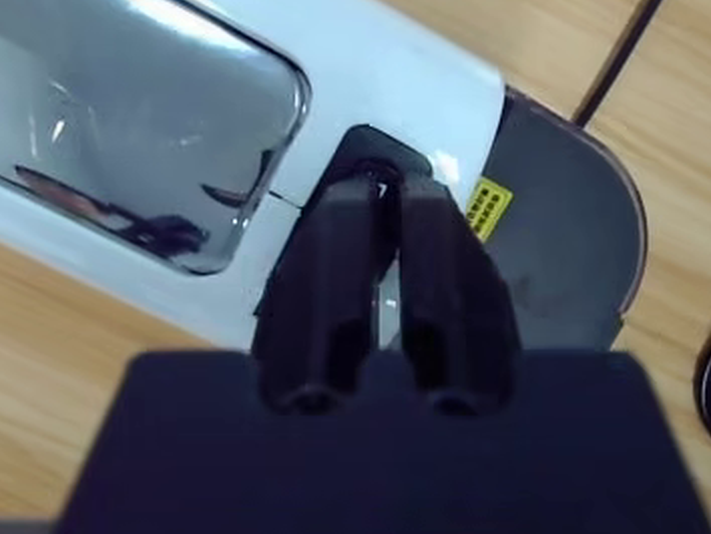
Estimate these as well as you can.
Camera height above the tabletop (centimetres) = 34
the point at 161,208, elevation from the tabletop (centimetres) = 22
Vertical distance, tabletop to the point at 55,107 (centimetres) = 22
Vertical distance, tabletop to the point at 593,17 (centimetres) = 0
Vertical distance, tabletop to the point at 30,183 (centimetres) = 21
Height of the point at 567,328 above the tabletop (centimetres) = 17
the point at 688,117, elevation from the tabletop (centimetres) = 0
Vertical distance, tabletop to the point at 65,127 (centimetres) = 22
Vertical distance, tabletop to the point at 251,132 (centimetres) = 22
